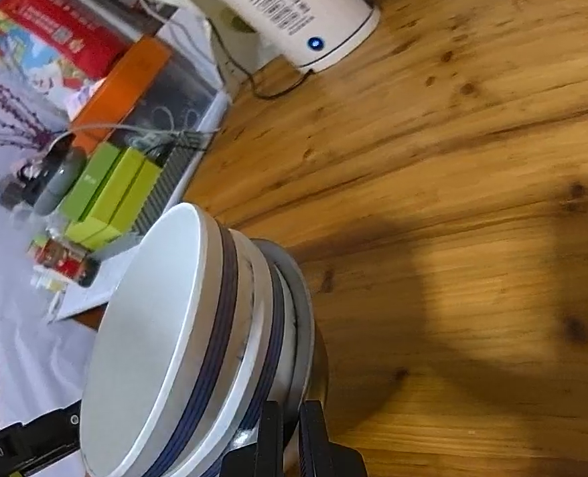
Between the point at column 189, row 414 and the point at column 524, row 384, which is further from where the shot was taken? The point at column 524, row 384
Depth order question: does the point at column 170, row 195 come after the point at column 430, row 82 going away from the camera? Yes
So how far is the point at column 430, row 82 from the point at column 189, row 414? In inches, please. 12.8 in
hey which is further back, the point at column 413, row 383 or the point at column 157, row 449 The point at column 413, row 383
The point at column 140, row 450 is how far from the camera? In inches, please. 4.0 in
Estimate, in the real 3D scene, the distance from the point at column 157, row 449 to the point at column 140, row 450. In inches, please. 0.2 in
